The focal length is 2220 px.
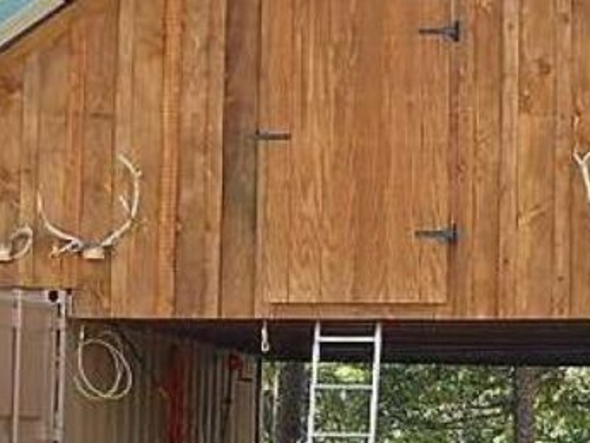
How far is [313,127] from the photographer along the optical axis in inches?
579

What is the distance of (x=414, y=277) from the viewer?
572 inches

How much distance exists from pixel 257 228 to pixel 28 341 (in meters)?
1.73

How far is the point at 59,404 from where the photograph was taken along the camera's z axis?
15.2m

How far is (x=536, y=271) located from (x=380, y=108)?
1.48 metres

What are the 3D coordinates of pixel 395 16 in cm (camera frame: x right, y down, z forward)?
(67, -135, 1466)

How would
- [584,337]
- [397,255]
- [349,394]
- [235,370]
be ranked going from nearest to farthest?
[397,255], [584,337], [235,370], [349,394]

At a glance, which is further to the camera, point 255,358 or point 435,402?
point 435,402

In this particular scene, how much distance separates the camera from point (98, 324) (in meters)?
15.7

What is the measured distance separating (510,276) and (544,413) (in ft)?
61.8

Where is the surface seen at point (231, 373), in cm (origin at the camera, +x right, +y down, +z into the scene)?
(-62, 149, 2165)

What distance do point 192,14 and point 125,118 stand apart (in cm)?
83

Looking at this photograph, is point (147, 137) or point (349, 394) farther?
point (349, 394)

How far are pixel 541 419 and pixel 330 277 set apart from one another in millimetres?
18978

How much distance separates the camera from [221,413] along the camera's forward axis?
21097mm

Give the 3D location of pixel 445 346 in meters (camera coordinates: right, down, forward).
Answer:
(1.32, 1.09, 19.38)

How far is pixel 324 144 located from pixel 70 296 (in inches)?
79.0

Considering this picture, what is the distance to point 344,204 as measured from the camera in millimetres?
14643

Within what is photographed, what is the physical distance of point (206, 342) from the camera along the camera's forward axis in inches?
787

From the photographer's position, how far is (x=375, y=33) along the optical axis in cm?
1466

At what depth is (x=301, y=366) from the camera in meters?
29.4

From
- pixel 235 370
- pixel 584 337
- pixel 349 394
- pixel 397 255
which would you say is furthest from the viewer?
pixel 349 394

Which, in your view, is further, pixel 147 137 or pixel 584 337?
pixel 584 337
